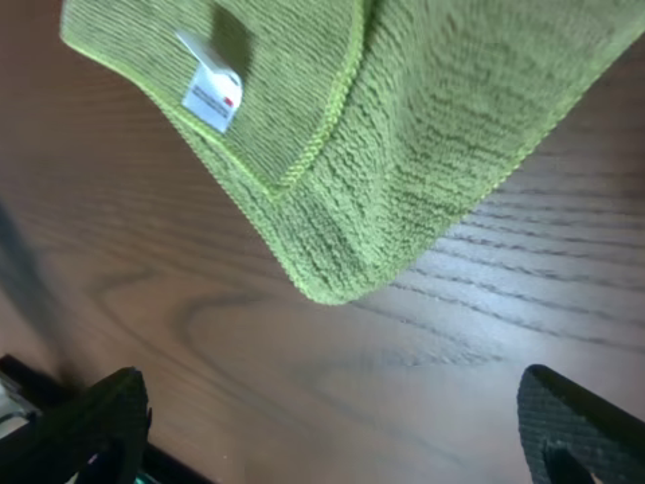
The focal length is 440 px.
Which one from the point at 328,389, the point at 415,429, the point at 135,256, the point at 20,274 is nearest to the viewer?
the point at 415,429

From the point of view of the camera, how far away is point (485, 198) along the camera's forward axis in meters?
0.13

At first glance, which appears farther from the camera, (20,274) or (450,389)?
(20,274)

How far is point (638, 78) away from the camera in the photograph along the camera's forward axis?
0.10m

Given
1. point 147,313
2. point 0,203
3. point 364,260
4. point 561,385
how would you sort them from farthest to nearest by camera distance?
point 0,203, point 147,313, point 364,260, point 561,385

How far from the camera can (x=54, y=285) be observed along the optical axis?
36.4 centimetres

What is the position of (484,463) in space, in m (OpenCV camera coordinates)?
(0.065, 0.089, 0.173)

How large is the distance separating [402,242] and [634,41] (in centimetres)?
7.8

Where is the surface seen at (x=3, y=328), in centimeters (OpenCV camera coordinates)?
(-38.9, 10.6, 53.2)

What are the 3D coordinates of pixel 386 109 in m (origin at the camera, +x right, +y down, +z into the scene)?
(0.019, -0.040, 0.130)

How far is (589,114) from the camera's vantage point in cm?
10.4

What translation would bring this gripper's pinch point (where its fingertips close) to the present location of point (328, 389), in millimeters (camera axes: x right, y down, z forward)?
(2, 36, 115)

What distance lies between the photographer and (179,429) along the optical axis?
342 mm

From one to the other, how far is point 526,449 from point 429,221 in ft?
0.22

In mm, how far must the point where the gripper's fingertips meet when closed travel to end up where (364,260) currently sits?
66

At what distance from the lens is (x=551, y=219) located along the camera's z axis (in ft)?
0.39

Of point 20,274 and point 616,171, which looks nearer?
point 616,171

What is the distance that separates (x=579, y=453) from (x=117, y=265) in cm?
27.4

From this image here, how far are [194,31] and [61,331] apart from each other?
35.8 centimetres

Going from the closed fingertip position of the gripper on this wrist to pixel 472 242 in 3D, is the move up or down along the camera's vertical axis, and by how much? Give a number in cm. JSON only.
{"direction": "up", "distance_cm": 3.4}

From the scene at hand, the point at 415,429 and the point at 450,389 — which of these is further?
the point at 415,429

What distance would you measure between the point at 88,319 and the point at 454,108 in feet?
1.12

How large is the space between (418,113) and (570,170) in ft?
0.14

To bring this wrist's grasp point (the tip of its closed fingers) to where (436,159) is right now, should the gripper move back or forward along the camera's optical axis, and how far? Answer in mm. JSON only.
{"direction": "forward", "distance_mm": 26}

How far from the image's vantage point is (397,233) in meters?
0.14

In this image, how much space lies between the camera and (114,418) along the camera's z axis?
0.08m

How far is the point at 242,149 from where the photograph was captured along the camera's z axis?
16.3cm
